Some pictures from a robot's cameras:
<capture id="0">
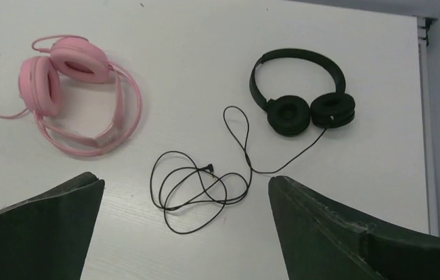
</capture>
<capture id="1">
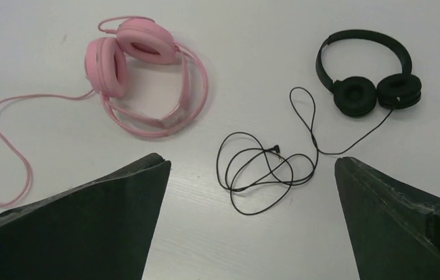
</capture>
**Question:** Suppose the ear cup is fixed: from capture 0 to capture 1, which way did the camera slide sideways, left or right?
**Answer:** left

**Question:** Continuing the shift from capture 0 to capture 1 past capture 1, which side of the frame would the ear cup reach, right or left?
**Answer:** right

